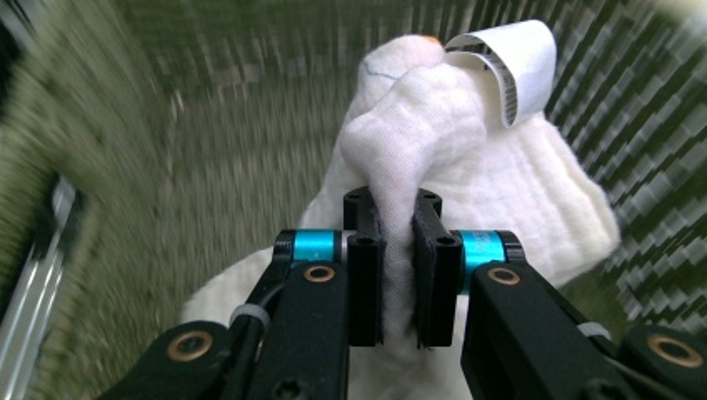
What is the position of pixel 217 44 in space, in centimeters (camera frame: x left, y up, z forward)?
(10.0, 11.5, 26.5)

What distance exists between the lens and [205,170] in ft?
0.82

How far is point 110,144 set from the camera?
0.580 feet

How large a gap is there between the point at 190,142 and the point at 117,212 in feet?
0.32

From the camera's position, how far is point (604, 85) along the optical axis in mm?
180

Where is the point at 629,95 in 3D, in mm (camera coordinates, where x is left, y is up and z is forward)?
(-128, 49, 167)

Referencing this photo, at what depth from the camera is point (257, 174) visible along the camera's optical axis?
0.806 ft

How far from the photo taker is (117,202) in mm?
177

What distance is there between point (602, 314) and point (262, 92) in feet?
0.88

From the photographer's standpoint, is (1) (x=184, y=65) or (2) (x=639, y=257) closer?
(2) (x=639, y=257)

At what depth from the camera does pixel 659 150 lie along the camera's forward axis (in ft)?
0.52

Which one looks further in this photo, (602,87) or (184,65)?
(184,65)

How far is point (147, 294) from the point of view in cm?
19.4

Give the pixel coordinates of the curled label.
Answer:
[511,69]

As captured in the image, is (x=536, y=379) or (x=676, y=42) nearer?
(x=536, y=379)

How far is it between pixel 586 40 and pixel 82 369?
0.27 m

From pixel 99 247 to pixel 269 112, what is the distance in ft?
0.50

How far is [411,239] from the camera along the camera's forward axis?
0.10 metres
